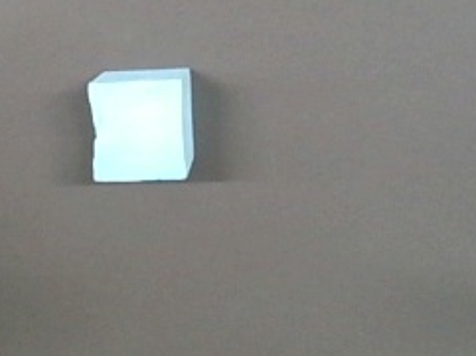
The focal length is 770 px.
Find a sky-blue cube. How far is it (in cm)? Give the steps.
Location: (143, 125)
Edge pixels: (95, 127), (191, 124)
Size in pixels = sqrt((191 - 95)^2 + (127 - 124)^2) = 96 px
Actual size: about 5.9 cm
Distance = focal length * actual size / size in pixels = 770 * 5.9 / 96 = 47.3 cm
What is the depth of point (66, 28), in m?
0.522
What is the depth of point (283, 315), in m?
0.546
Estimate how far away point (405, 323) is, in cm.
53.7
